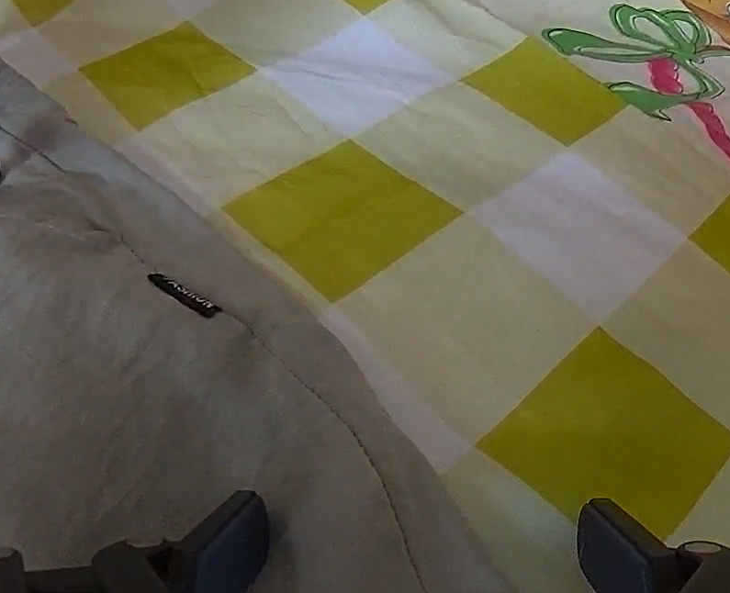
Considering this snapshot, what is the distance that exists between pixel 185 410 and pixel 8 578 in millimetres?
74

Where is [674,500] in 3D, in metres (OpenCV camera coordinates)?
(0.081, 0.053, 0.161)

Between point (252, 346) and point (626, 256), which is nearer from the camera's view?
point (252, 346)

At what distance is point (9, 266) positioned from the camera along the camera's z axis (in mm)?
174

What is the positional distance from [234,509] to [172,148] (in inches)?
6.20

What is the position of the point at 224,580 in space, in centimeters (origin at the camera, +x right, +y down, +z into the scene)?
(-2.4, 4.7, 10.6)

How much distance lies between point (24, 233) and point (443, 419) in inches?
5.17

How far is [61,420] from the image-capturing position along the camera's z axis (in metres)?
0.14

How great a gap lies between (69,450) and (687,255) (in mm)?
199

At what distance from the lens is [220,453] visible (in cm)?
14.1

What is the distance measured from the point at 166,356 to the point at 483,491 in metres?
0.08

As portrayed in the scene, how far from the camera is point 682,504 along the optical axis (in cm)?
16.0

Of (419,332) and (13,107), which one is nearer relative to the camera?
(419,332)

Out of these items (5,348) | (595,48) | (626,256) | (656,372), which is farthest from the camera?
(595,48)

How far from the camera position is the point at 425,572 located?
13.4cm

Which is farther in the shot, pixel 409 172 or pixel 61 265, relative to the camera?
pixel 409 172

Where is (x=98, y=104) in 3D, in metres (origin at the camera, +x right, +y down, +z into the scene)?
(-0.107, -0.078, 0.253)

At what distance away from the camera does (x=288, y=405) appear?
14.9cm

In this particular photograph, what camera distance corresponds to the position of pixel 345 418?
0.15 metres

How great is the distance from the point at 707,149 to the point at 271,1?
0.20 metres

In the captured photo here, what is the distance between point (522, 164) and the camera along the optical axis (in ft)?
0.78

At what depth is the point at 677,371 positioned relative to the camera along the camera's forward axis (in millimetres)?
188

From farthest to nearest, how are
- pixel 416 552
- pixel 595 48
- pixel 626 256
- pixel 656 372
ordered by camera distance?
pixel 595 48
pixel 626 256
pixel 656 372
pixel 416 552
